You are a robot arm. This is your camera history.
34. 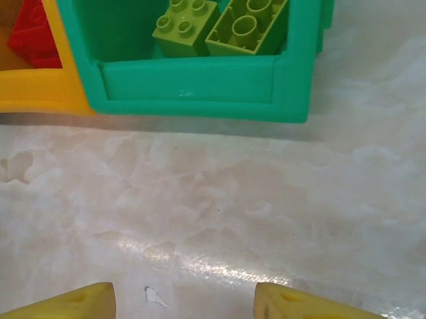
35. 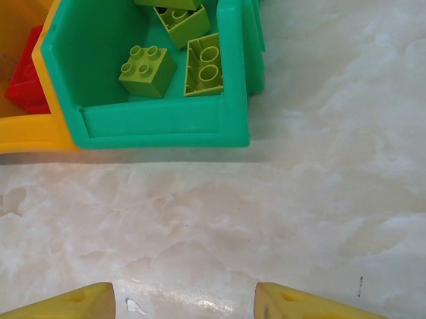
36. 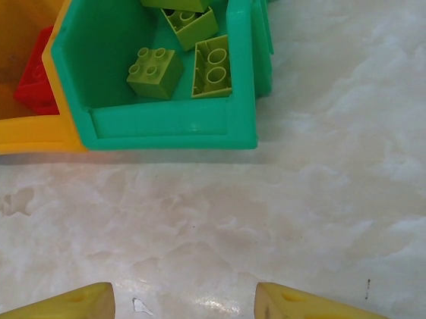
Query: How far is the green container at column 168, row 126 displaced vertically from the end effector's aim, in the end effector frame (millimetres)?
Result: up by 27
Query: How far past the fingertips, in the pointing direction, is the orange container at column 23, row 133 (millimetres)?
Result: 160
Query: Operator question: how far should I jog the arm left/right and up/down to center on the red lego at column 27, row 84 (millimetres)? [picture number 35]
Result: left by 121 and up by 43
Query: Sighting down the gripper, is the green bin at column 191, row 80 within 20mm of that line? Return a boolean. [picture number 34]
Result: false
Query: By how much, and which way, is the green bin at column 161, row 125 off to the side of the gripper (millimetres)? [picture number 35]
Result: left by 13
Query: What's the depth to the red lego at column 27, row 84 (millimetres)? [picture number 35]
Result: 230
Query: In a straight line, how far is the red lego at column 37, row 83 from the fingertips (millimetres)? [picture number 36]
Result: 212
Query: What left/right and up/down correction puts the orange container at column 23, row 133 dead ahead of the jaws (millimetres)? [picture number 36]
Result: left by 125 and up by 8
